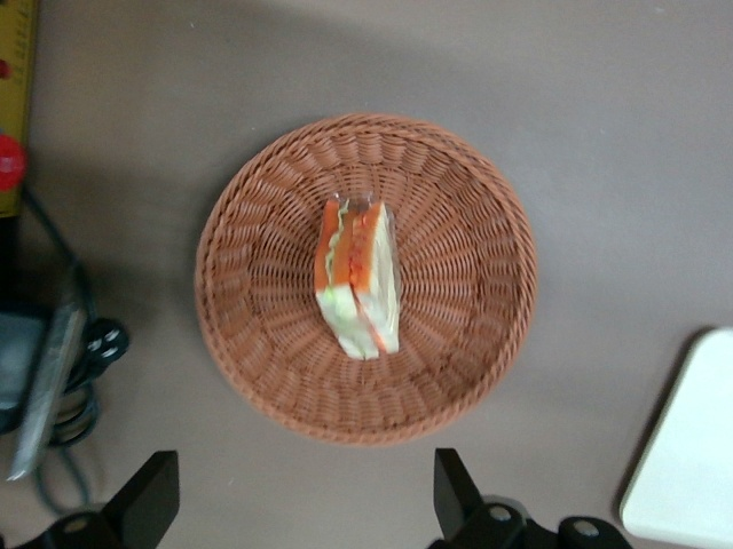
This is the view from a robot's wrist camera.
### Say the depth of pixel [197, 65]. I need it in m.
~0.374 m.

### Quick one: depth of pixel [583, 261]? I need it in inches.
~17.4 in.

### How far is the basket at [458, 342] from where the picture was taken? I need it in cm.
~43.2 cm.

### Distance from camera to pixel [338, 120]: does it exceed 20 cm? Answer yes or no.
Yes.

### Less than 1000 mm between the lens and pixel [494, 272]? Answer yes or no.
Yes.

